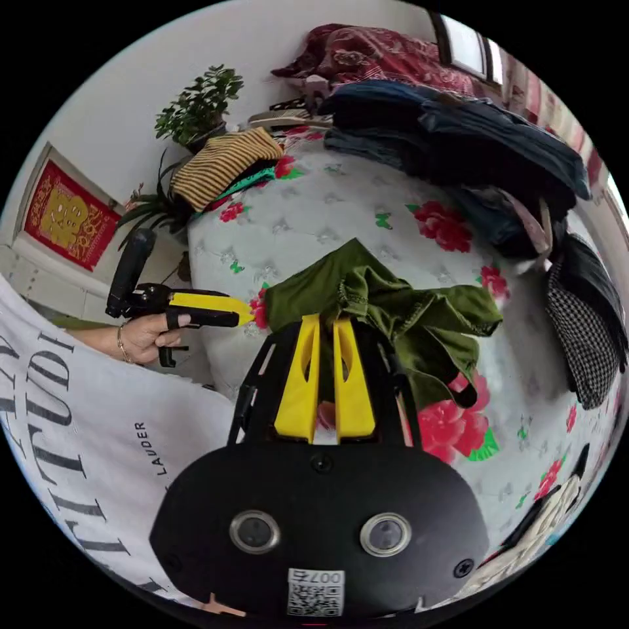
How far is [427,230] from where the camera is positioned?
1.010 ft

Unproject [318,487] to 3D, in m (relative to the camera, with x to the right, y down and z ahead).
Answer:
(0.001, 0.045, 0.038)

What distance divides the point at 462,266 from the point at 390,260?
0.147 m

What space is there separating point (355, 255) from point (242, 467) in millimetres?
333

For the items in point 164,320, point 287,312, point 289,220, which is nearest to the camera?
point 164,320

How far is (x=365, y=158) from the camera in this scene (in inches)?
15.89

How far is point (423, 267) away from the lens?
0.290 m

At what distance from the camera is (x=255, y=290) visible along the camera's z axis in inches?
13.43

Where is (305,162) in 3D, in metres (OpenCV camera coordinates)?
(-0.024, -0.485, 0.441)

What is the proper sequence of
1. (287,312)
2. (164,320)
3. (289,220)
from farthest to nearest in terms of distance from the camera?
1. (289,220)
2. (287,312)
3. (164,320)

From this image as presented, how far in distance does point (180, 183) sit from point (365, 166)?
576 millimetres

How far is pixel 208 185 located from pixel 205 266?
22.8cm

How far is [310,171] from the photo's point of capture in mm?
422

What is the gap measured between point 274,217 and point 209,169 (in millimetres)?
256

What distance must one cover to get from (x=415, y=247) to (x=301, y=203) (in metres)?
0.277

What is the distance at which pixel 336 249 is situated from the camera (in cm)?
32.9

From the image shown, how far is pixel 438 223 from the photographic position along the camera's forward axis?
1.008ft

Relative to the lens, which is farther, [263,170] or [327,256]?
[263,170]

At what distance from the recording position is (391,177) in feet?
1.197

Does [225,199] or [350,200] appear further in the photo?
[225,199]

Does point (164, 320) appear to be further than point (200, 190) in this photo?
No

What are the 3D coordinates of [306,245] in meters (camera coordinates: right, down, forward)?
(-0.014, -0.150, 0.349)

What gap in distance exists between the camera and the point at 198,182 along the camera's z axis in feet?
1.177
